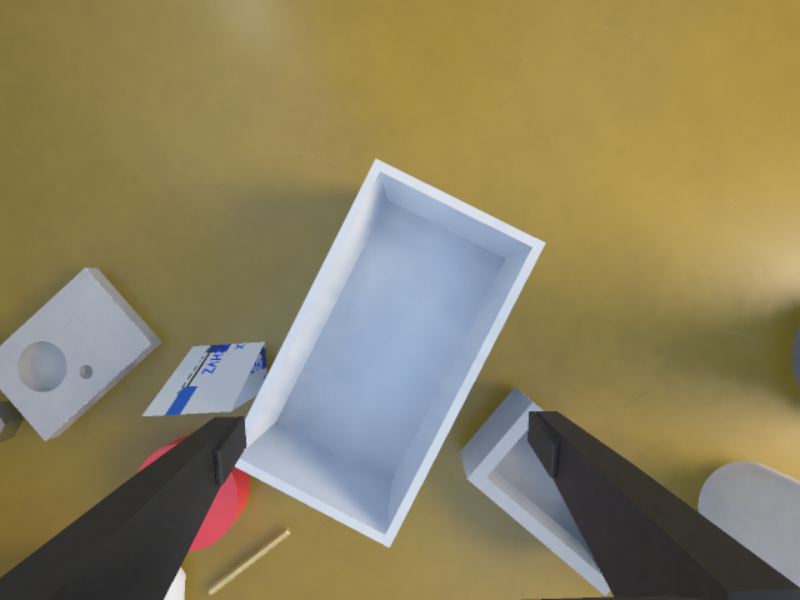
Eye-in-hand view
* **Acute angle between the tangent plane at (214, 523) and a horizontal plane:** 0°
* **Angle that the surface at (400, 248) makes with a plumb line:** 90°
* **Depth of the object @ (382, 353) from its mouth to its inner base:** 0.063 metres
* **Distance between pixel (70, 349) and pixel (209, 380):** 0.109 metres
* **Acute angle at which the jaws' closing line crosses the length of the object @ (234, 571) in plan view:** 38°
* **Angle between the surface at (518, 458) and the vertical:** 90°
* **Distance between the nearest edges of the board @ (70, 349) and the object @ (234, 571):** 0.148 metres
